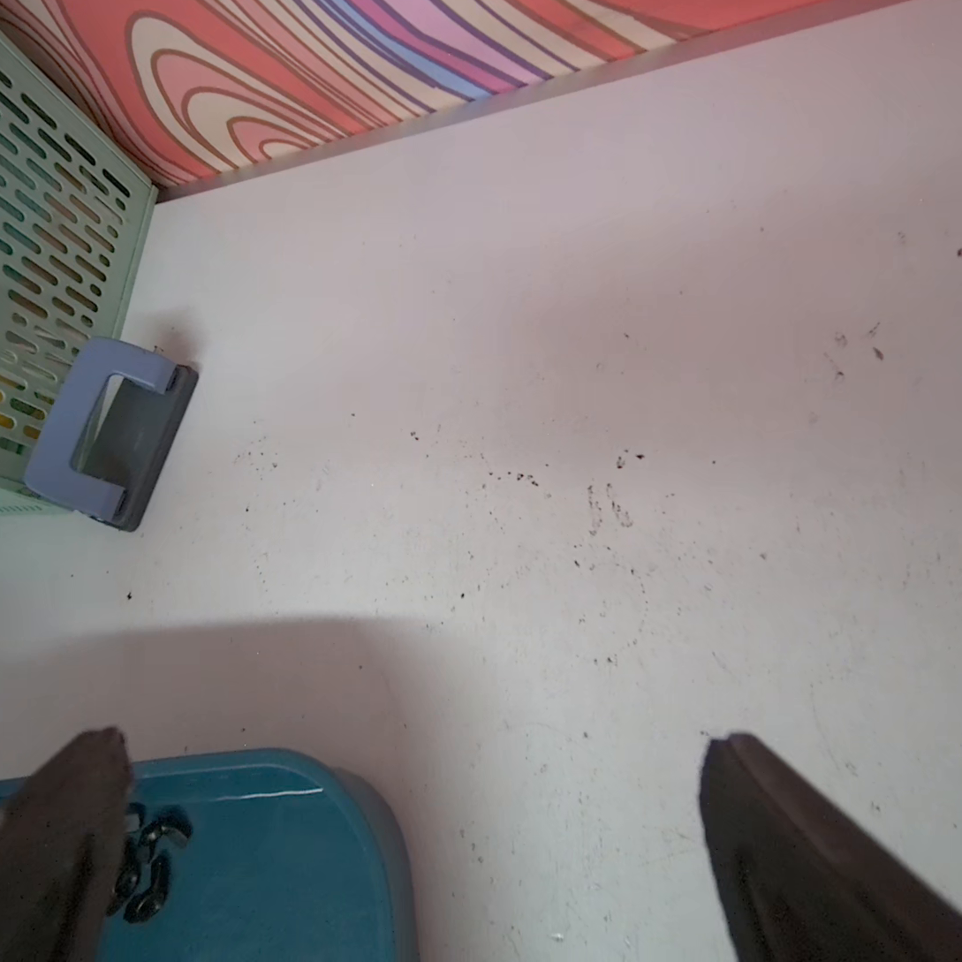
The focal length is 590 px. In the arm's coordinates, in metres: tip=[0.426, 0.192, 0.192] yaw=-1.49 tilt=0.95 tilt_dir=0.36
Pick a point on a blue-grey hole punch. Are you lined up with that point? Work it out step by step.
Blue-grey hole punch: pixel (120, 435)
Where the gripper would land if lowered straight down: (580, 745)
Error right in the picture ≈ -0.283 m
Error up in the picture ≈ 0.168 m
Picture right, in the arm's axes = (cos(yaw), sin(yaw)) = (cos(-1.49), sin(-1.49)) = (0.081, -0.997)
Picture up, in the arm's axes = (-sin(yaw), cos(yaw)) = (0.997, 0.081)
Move = error right × picture right + error up × picture up = -0.283 × (0.081, -0.997) + 0.168 × (0.997, 0.081) = (0.145, 0.296) m
Goal = tip + move = (0.426, 0.192) + (0.145, 0.296) = (0.571, 0.488) m
Distance to move = √(0.145² + 0.296²) = 0.330 m
Lined up (within 0.02 m)? 0.330 ≥ 0.02, so no
